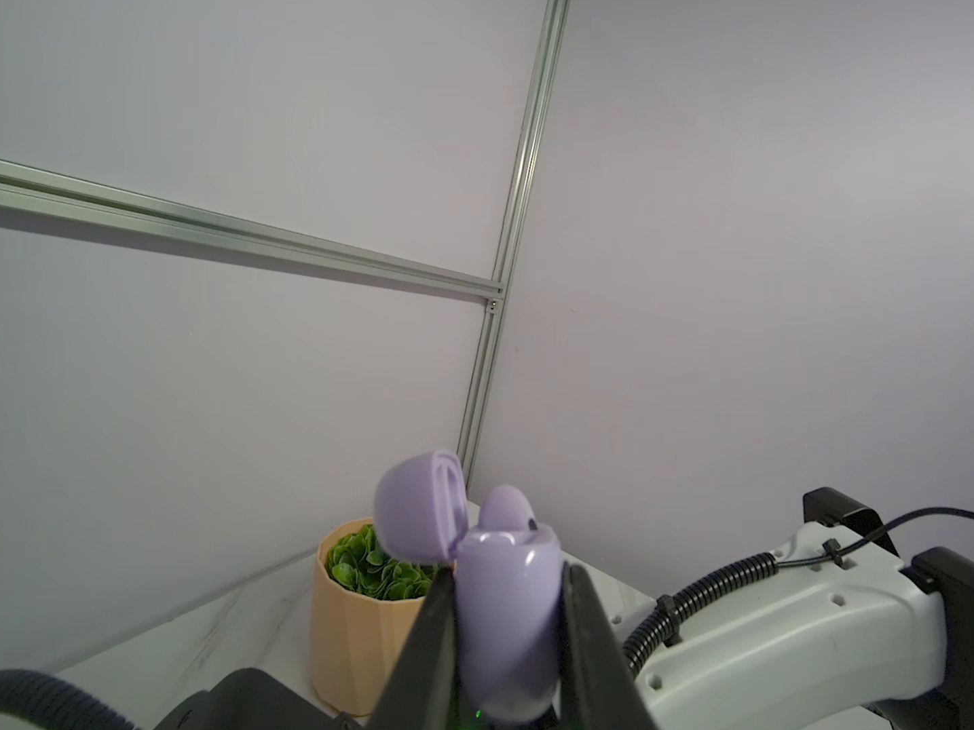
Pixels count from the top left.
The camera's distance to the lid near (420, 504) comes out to 0.089 metres.
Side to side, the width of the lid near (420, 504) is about 0.019 metres.
